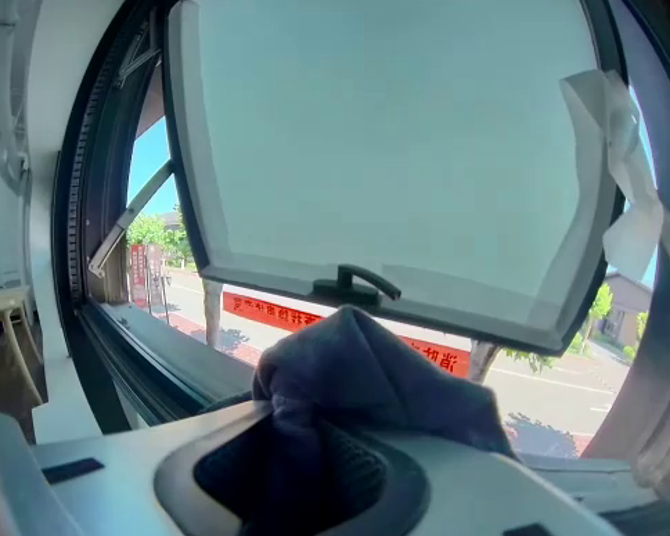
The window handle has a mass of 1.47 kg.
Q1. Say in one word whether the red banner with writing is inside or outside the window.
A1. Outside

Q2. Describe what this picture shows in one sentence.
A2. A wide-angle view shows a dark cloth held by a pale gripper in front of a tilted-open window with a covered pane, with a sunny street, trees and a red banner outside.

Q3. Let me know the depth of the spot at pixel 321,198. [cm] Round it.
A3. That's 35 centimeters.

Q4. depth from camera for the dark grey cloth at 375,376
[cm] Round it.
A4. It's roughly 8 centimeters from the lens.

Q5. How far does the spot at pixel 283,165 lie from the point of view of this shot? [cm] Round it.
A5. Its depth is about 36 centimeters.

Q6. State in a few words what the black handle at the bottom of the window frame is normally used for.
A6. Opening and closing the window

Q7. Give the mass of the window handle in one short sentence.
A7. The window handle has a mass of 1.47 kg.

